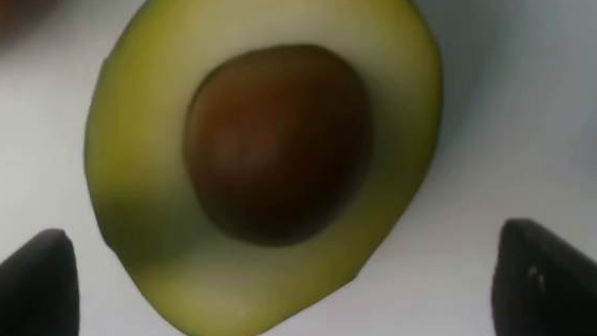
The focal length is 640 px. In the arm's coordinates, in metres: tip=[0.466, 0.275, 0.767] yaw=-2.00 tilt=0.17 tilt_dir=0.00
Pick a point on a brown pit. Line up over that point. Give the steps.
Brown pit: pixel (278, 136)
Where the gripper would land: (282, 248)
Offset right in the image: about 0.000 m
Offset up in the image: about 0.025 m
Image right, in the arm's axes = (cos(yaw), sin(yaw)) = (cos(-2.00), sin(-2.00)) = (-0.416, -0.909)
Image up, in the arm's axes = (-sin(yaw), cos(yaw)) = (0.909, -0.416)
Move = offset right * image right + offset up * image up = 0.000 * (-0.416, -0.909) + 0.025 * (0.909, -0.416) = (0.023, -0.010) m
New position = tip + move = (0.466, 0.275) + (0.023, -0.010) = (0.489, 0.265) m
Length of the move = sqrt(0.023^2 + (-0.010)^2) = 0.025 m
Lined up already (within 0.02 m)? 0.025 >= 0.02, so no
